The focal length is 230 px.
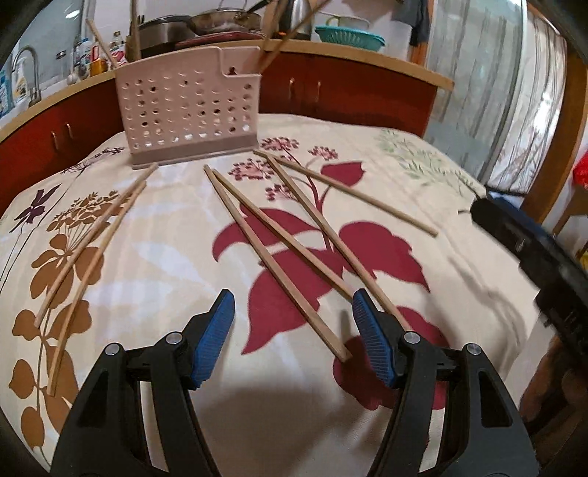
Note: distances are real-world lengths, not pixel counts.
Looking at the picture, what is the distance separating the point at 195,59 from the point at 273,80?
452 mm

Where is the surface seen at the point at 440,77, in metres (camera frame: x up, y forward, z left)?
(0.432, 0.401, -0.396)

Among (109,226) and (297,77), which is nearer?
(109,226)

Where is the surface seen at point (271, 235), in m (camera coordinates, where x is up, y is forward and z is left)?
(0.002, 0.180, 0.019)

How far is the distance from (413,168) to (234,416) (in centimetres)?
37.1

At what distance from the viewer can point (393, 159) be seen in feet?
1.052

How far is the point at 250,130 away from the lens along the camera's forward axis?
0.268m

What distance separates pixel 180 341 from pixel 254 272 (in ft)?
0.277

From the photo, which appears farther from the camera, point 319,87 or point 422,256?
point 319,87

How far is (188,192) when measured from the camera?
211 mm

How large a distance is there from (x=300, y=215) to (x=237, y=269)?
77 mm

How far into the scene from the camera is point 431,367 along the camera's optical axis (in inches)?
2.22

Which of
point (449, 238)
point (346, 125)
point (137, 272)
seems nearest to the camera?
point (137, 272)

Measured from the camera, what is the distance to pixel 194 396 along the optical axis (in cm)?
8.9

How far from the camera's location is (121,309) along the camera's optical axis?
11.6cm

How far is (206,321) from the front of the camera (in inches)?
3.45

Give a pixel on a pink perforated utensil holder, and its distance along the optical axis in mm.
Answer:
[189, 116], 223 mm

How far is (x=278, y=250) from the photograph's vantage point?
0.554 ft
